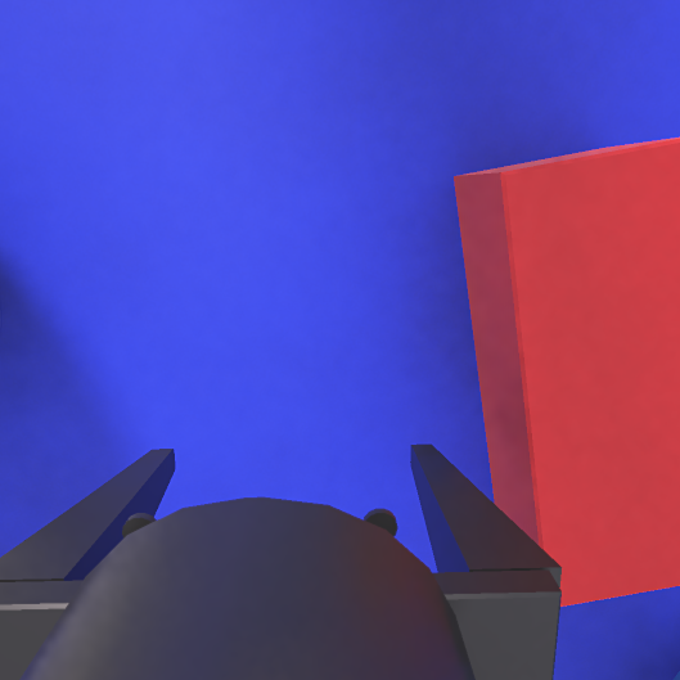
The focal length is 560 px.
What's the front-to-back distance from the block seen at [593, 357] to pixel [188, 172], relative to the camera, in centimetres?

Something like 2.8 cm.

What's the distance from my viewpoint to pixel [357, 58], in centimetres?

The camera is 14.1 cm from pixel [357, 58].

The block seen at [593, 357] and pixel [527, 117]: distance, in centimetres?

~6.8 cm

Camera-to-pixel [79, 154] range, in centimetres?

That's 14.6 cm.

